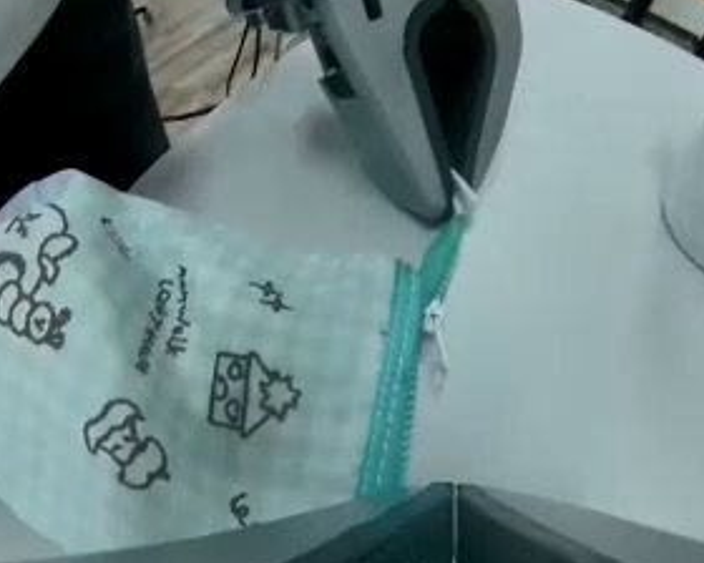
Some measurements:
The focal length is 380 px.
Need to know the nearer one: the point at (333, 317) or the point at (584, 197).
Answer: point at (333, 317)
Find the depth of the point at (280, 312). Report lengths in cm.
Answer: 12.5
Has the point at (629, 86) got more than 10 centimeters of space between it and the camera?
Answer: yes
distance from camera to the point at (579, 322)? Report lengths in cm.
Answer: 14.4
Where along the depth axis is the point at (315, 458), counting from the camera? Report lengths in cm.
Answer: 10.8
